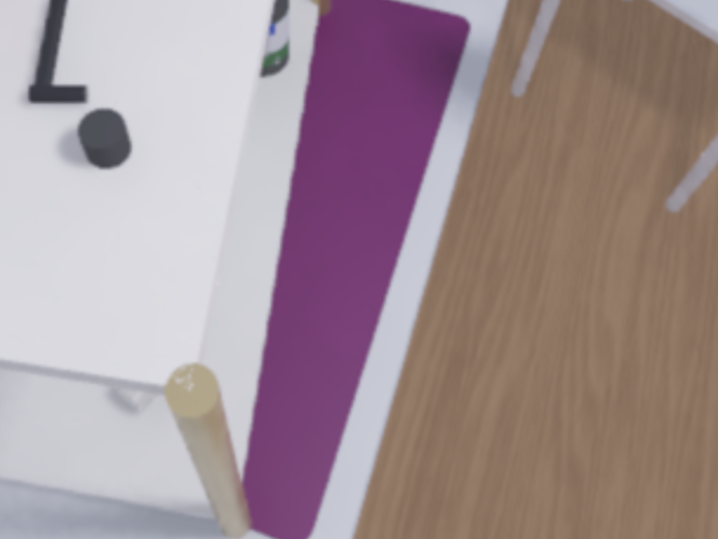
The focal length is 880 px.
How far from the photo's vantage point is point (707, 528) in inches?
62.31

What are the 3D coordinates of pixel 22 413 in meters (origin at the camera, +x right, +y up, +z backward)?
(-0.240, -0.104, -0.615)

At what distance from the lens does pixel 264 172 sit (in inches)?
27.94

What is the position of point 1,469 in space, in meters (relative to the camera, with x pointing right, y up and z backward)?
(-0.248, -0.140, -0.598)

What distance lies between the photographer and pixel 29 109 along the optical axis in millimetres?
379

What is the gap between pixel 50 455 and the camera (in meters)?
0.60

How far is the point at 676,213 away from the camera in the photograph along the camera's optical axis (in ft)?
5.98

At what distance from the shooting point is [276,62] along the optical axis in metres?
0.74

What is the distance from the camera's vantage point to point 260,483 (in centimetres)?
62.4

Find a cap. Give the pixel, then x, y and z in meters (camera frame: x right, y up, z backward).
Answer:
[104, 137], at (-0.107, 0.055, -0.356)

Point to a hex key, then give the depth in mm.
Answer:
(50, 55), 383 mm

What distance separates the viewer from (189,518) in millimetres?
613
